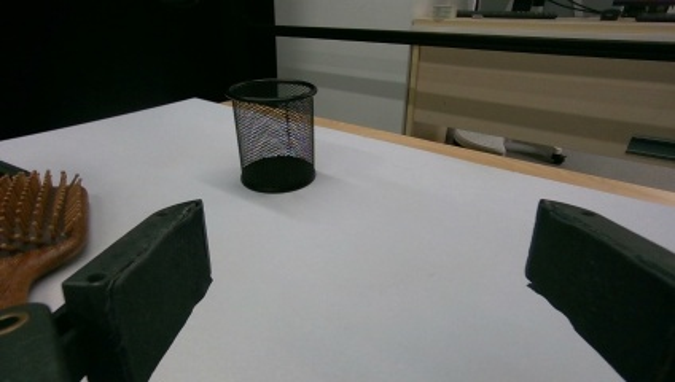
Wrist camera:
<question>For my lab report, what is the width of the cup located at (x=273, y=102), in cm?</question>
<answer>7 centimeters or so.</answer>
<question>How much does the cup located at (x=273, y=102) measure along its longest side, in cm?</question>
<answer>I'd say 13 centimeters.</answer>
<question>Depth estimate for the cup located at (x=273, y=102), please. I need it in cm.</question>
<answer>Close to 31 centimeters.</answer>
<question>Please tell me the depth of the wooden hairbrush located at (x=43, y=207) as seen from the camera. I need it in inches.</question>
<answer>The camera is 11 inches from the wooden hairbrush located at (x=43, y=207).</answer>
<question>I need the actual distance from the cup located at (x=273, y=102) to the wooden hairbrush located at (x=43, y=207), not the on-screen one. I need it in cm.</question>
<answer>Around 21 centimeters.</answer>
